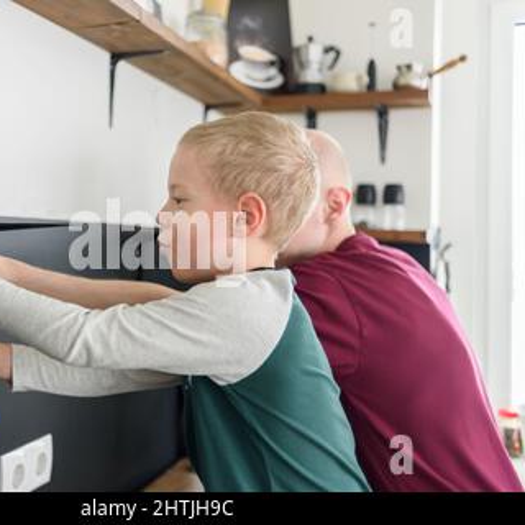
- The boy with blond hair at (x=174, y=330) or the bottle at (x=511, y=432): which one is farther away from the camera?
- the bottle
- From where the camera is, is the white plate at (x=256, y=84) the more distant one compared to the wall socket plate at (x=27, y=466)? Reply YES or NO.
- YES
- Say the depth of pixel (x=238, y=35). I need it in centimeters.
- Roughly 247.3 cm from the viewpoint.
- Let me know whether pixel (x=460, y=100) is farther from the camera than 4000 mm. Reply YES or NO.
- NO
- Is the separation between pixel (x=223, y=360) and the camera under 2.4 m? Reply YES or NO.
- YES
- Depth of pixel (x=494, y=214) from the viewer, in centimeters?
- 251.6 cm, roughly.
